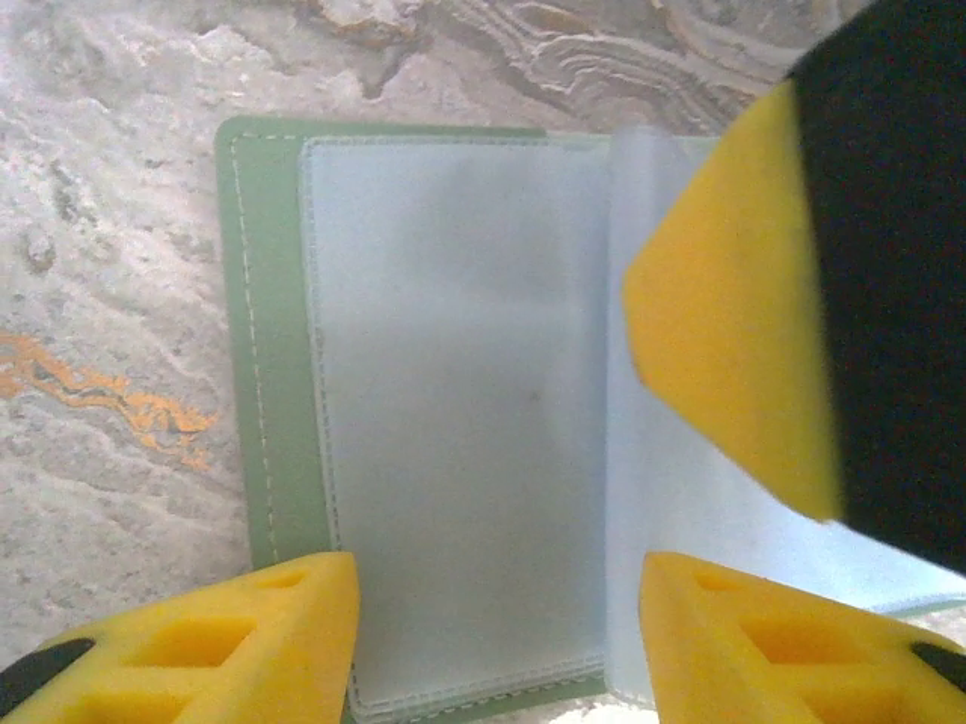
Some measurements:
In the gripper's forward direction, the gap from the tips to the sage-green card holder at (450, 423) measures 0.021 m.
The horizontal offset in the image from the tool tip to the sage-green card holder at (450, 423) is 0.009 m to the left.
